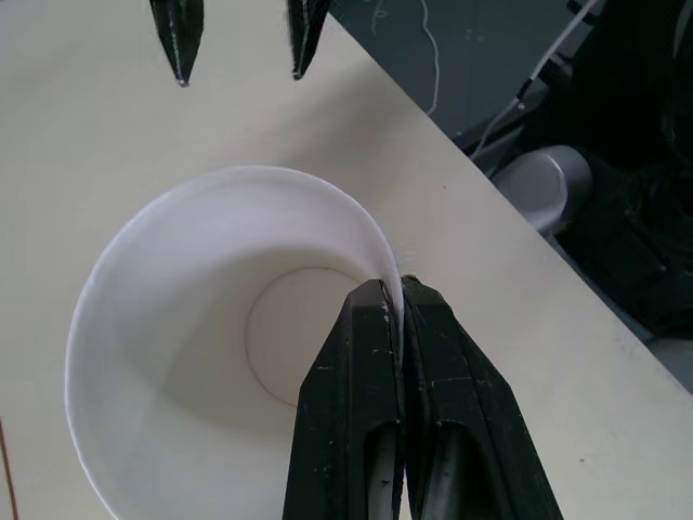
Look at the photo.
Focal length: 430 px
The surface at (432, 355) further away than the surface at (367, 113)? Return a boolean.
False
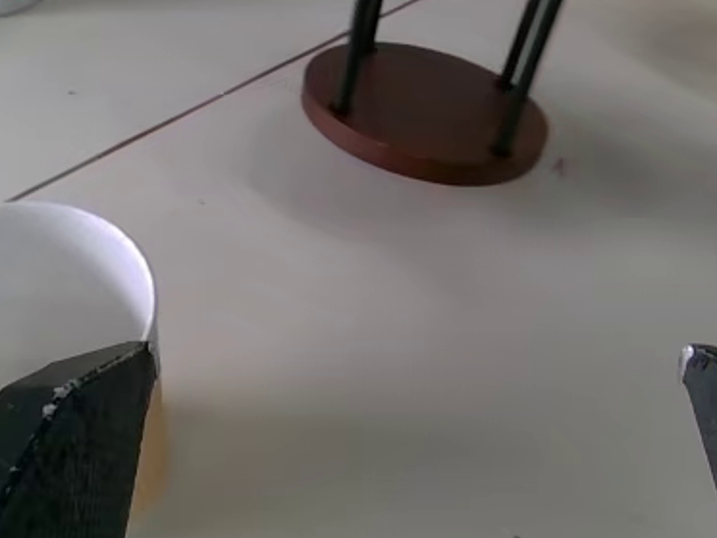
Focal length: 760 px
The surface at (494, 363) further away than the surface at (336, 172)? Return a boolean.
False
